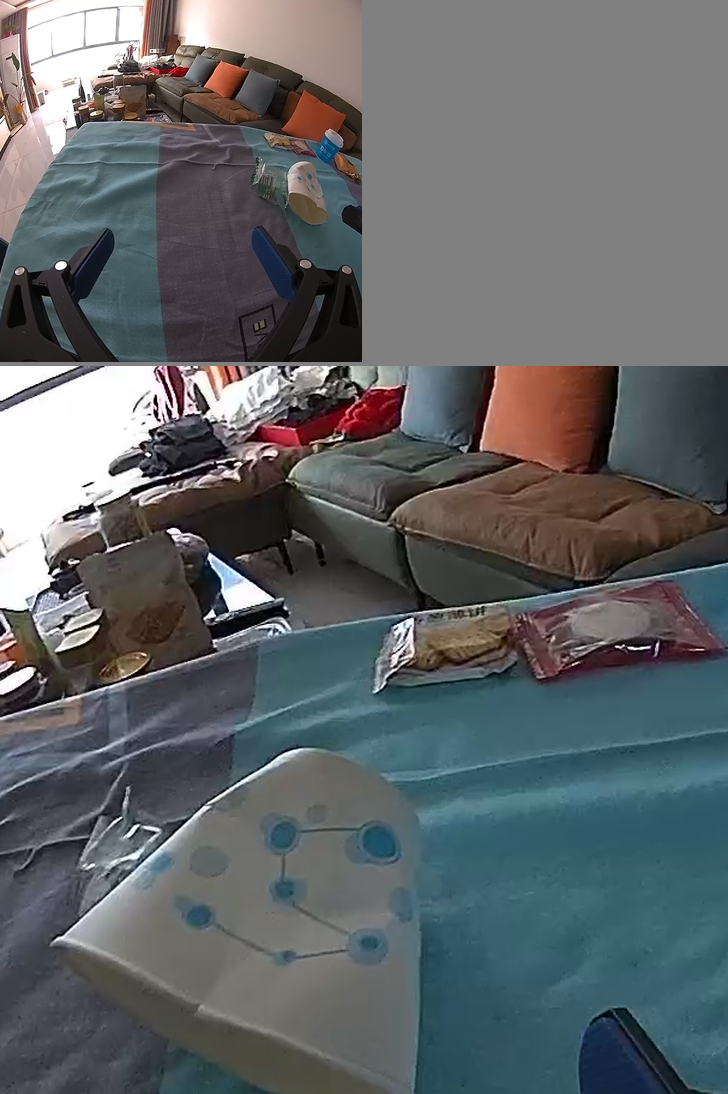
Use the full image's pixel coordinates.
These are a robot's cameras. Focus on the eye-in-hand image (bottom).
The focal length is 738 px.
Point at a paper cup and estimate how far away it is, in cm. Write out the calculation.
Location: (274, 940)
Edges: (199, 1057), (420, 846)
Size in pixels = sqrt((420 - 199)^2 + (1057 - 846)^2) = 306 px
Physical size: about 7.6 cm
Depth = focal length * physical size / size in pixels = 738 * 7.6 / 306 = 18.3 cm
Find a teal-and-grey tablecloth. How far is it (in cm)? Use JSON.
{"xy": [693, 951], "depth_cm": 17.1}
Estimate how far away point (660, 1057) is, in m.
0.088
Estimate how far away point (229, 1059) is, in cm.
17.1
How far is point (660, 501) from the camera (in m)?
1.190
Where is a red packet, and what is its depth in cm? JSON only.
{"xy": [622, 627], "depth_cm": 28.5}
